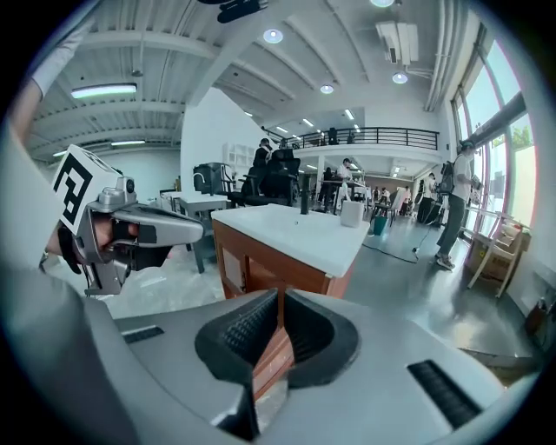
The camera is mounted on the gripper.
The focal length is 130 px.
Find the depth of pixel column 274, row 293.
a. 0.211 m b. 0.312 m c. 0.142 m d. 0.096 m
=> d.
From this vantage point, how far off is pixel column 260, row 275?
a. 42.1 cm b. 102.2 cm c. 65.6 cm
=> a.
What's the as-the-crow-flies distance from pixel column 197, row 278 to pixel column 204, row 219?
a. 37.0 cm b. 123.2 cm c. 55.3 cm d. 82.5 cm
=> d.
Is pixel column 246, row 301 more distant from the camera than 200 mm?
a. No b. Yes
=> a.
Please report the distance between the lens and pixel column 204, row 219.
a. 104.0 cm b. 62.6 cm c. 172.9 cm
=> c.
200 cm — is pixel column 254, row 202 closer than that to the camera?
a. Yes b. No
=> a.
